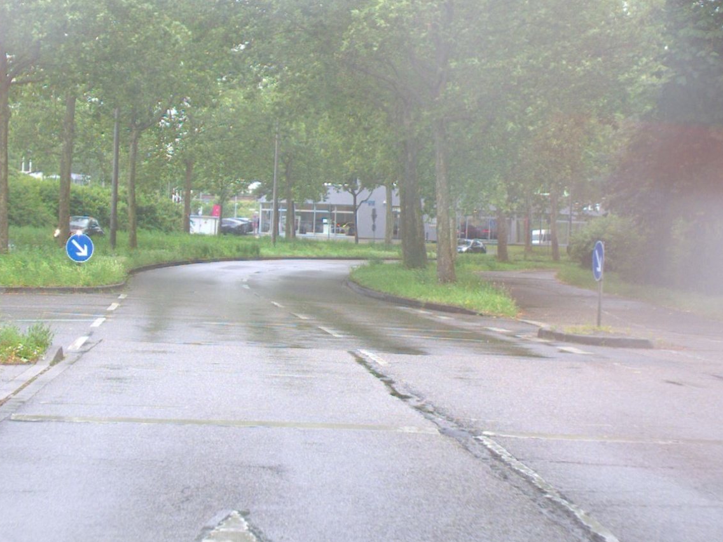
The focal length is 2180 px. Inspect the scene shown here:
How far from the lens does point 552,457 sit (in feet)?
50.7

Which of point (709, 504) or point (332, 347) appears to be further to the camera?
point (332, 347)

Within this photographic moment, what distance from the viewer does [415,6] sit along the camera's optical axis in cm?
4937

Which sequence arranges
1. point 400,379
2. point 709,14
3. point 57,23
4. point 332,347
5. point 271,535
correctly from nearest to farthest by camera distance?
point 271,535
point 400,379
point 332,347
point 57,23
point 709,14

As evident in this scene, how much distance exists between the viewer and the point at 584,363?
27144mm

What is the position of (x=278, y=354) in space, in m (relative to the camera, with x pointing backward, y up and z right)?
(-24.93, -0.95, -0.95)

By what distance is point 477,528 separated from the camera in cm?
1117

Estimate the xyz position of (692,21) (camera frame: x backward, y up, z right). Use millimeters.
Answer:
(-55973, 6352, 8500)

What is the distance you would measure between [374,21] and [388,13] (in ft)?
19.4

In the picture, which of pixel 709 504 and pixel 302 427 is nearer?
pixel 709 504

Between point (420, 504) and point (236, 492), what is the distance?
109 cm

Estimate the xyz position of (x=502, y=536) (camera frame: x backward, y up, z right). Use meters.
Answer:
(-10.98, -1.33, 0.71)

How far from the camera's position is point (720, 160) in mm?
56779

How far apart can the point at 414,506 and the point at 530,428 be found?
18.5 ft

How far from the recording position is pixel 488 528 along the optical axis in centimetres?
1117

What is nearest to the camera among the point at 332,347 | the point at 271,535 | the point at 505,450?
the point at 271,535

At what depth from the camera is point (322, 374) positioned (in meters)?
22.2

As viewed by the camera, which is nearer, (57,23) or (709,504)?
(709,504)

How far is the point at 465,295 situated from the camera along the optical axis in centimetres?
4832

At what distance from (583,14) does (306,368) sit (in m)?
31.1

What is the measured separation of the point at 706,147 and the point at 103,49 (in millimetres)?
17644

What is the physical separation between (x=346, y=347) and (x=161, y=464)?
43.7ft

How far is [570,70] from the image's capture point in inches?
2100
